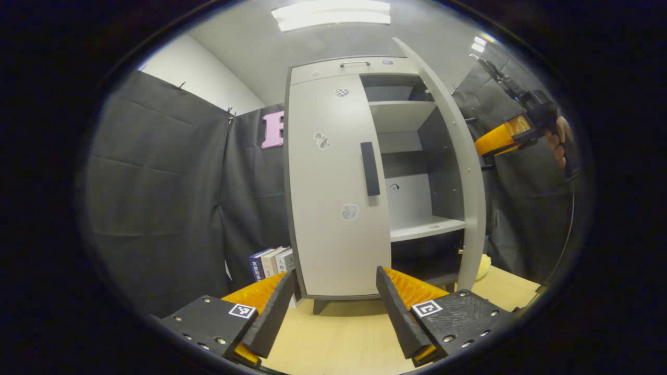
Camera-to-point (433, 149) range? Round it. Tell me briefly.
Somewhere near 59 cm.
whether point (214, 142) is farther from the viewer than point (313, 219)
yes
I want to know how far point (214, 200) is from the camera. Round it. Tell me briefly.
Depth: 98 cm.
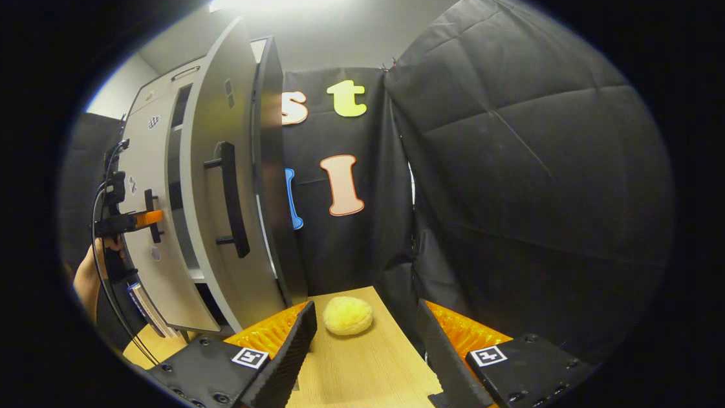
Camera-to-point (395, 279) range? Round it. Tell me briefly.
Somewhere near 105 cm.
whether point (363, 258) is farther from the viewer than point (343, 336)
yes
I want to know how far point (531, 234) is from the camera. Round it. Tell me briefly.
Depth: 38 cm.
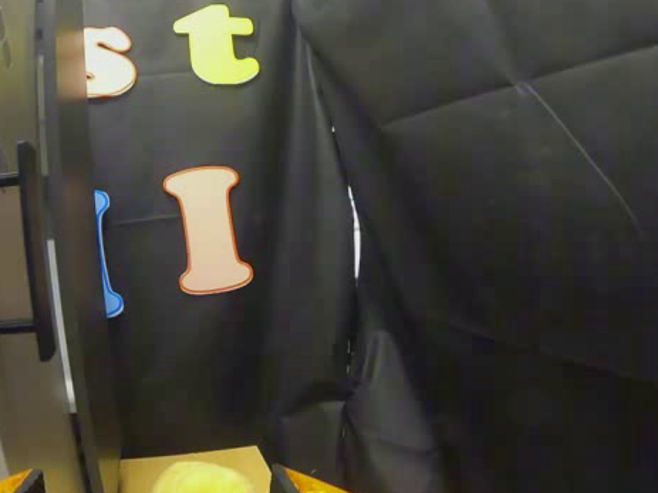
Camera-to-point (93, 58) range? Round it. Tell me briefly.
Somewhere near 92 cm.
whether point (134, 191) is farther from the viewer than point (336, 345)
no
I want to know how far point (232, 395) is from the camera. Round it. Tell me briefly.
Depth: 103 cm.
